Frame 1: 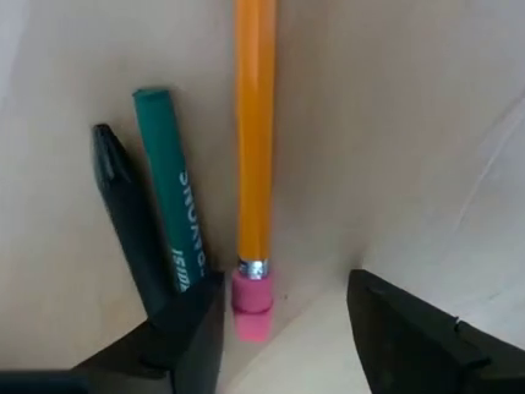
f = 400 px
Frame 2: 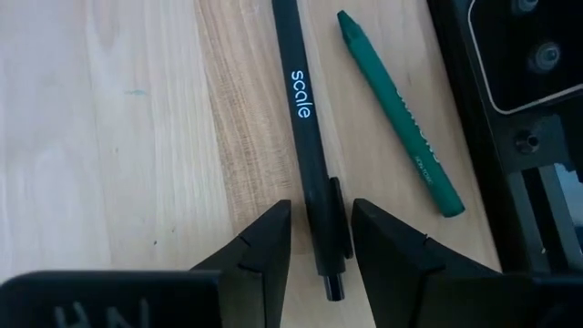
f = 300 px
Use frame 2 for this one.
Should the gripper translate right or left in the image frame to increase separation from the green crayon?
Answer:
left
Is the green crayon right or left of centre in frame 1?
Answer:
left
